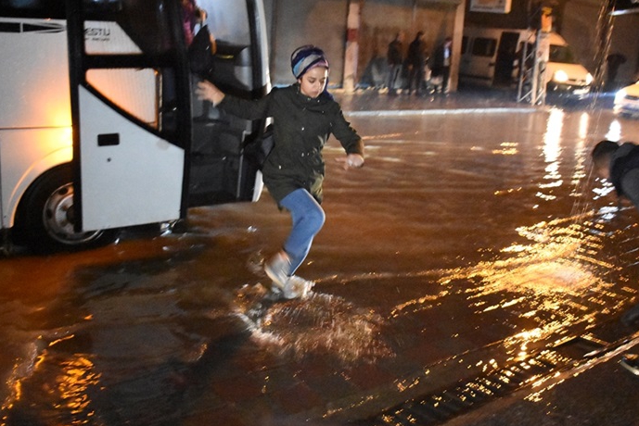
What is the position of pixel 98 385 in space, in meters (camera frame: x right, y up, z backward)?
(-1.32, -1.03, -4.16)

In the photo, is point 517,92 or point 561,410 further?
point 517,92

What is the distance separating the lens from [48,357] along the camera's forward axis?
175 inches

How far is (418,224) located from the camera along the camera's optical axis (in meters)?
7.96

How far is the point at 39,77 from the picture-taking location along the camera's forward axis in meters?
5.55

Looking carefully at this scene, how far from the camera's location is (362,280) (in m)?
6.09

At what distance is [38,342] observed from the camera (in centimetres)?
465

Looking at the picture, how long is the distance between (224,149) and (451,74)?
20.9 metres

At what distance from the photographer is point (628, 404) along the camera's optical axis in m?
4.25

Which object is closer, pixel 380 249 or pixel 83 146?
pixel 83 146

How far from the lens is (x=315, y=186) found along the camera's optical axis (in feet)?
17.0

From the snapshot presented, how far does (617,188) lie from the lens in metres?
4.10

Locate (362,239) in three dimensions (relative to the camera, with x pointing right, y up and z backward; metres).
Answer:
(0.45, -0.28, -7.27)

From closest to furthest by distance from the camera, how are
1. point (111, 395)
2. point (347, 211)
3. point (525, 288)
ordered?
1. point (111, 395)
2. point (525, 288)
3. point (347, 211)

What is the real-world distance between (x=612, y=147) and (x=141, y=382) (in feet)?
10.4

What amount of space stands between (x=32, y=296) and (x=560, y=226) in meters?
5.90

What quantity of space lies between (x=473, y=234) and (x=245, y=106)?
12.0 feet

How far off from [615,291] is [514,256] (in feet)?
3.65

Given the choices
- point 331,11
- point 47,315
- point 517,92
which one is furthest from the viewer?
point 517,92

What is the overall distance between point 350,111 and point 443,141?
4446 millimetres

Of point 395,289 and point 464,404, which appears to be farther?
point 395,289

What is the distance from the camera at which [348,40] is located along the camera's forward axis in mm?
22938

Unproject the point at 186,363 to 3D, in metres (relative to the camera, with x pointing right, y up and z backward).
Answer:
(-0.85, -0.97, -4.49)
